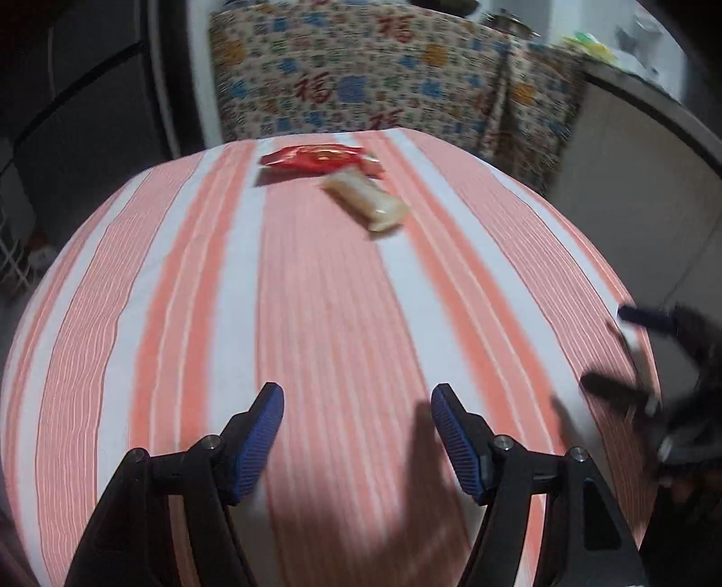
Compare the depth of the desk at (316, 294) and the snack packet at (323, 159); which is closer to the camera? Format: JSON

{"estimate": "desk"}

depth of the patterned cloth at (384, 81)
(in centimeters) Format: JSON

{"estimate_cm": 64.9}

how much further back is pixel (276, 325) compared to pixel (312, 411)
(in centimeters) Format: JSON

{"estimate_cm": 2.9}

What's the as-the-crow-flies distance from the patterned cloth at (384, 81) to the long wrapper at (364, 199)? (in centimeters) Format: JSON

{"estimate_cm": 77.0}

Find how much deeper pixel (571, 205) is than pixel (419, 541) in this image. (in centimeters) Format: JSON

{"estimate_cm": 53.3}

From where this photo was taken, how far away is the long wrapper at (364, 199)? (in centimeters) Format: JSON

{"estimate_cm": 20.9}

